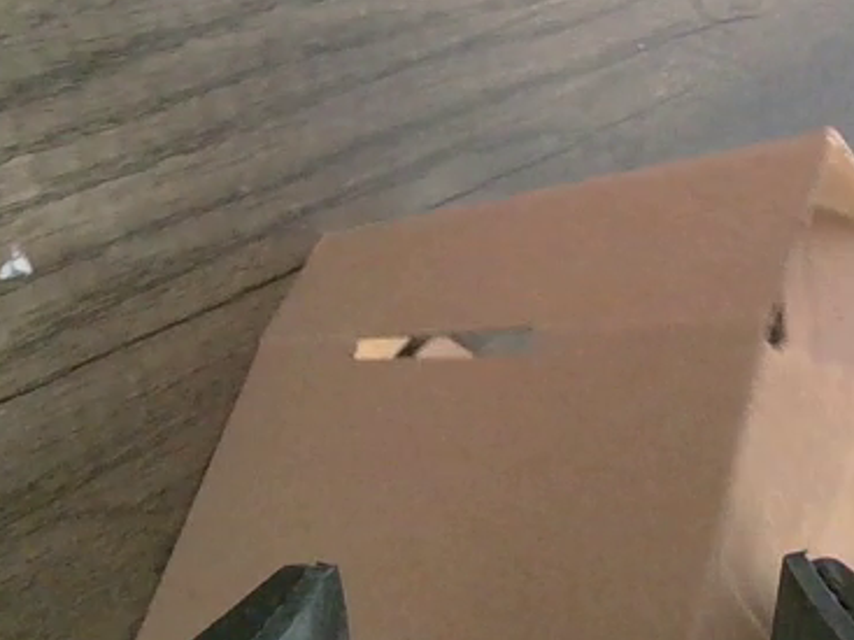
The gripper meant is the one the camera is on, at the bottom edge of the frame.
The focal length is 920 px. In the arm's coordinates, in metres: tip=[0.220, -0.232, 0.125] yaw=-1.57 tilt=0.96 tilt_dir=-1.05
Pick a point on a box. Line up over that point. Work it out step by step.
Box: at (554, 415)
Spot straight below the gripper: (66, 465)
Gap right in the picture ≈ 0.024 m
Gap up in the picture ≈ 0.016 m
Picture right, in the arm's axes = (cos(yaw), sin(yaw)) = (cos(-1.57), sin(-1.57)) = (0.001, -1.000)
Picture up, in the arm's axes = (-sin(yaw), cos(yaw)) = (1.000, 0.001)
Move = gap right · picture right + gap up · picture up = 0.024 · (0.001, -1.000) + 0.016 · (1.000, 0.001) = (0.016, -0.024) m
Goal = tip + move = (0.220, -0.232) + (0.016, -0.024) = (0.236, -0.256) m
Distance to move = √(0.016² + (-0.024)²) = 0.029 m
Lined up to begin with (within 0.02 m)? 0.029 ≥ 0.02, so no
